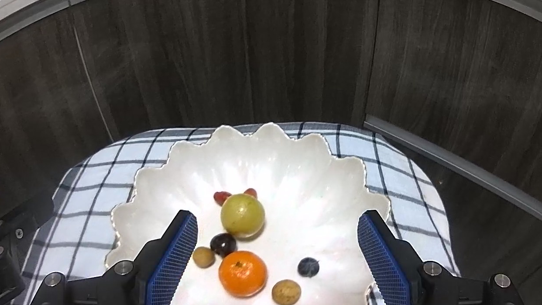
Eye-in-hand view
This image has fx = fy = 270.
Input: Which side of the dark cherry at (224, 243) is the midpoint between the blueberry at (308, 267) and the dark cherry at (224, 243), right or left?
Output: Right.
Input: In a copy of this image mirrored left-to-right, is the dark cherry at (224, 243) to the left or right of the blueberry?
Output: Right.
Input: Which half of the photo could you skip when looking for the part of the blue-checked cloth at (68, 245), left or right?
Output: Right.
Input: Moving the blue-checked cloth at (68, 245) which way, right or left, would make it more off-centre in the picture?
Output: Left.
